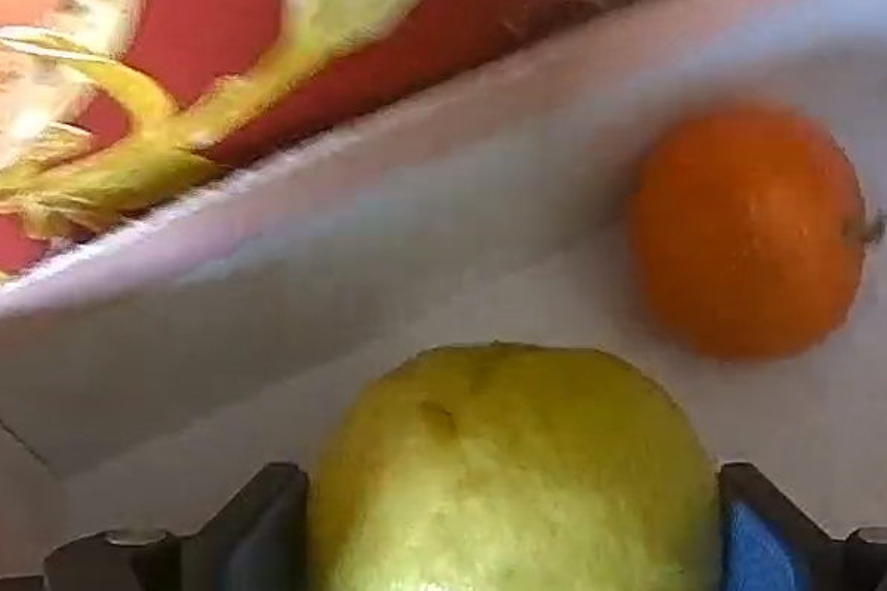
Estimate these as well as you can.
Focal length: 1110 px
Operator: Give me the depth of the large orange at pixel (750, 212). Report lengths in inches. Digits only.
Robot: 6.6
Operator: How far should the jaws open to grab the large orange at pixel (750, 212) (inches)? Digits only.
Robot: 1.5
Operator: Depth estimate for the green fruit at pixel (511, 507), please. Report lengths in inches. Digits only.
Robot: 4.7
